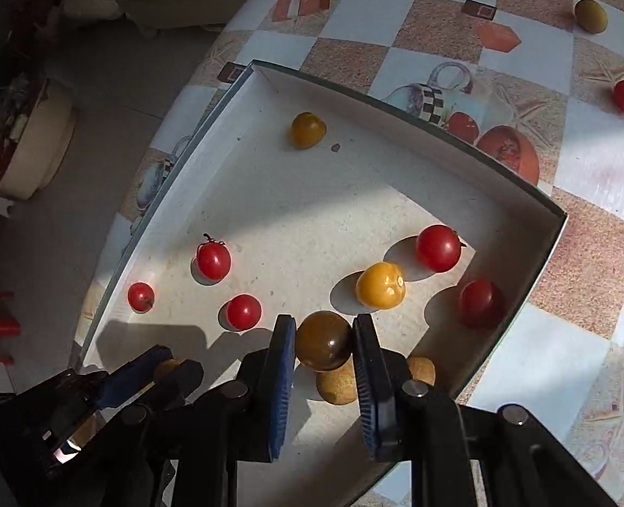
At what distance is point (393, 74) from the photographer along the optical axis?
19.6cm

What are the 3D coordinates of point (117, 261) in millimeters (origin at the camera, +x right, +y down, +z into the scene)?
(-173, 9, 261)

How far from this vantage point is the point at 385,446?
6.4 cm

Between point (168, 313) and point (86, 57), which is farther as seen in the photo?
point (86, 57)

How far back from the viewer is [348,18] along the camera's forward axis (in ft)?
0.72

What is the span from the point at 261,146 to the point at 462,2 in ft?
0.64

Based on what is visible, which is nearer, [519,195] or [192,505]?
[192,505]

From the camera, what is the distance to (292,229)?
200mm

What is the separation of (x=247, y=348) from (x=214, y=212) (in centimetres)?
9.6

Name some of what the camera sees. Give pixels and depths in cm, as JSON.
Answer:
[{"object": "yellow tomato", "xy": [381, 285], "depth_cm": 15.2}, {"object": "dark brown-yellow fruit", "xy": [323, 339], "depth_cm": 11.2}]

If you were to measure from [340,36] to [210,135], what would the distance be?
0.414 ft

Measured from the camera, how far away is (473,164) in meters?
0.14

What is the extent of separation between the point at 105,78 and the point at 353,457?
220.9 centimetres

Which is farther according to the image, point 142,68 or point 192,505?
point 142,68

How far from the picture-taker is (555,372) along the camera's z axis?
0.13 metres

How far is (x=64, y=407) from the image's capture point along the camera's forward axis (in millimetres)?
135

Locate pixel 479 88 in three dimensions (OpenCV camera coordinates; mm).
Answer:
(104, -102, 171)

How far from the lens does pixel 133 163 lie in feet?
3.97
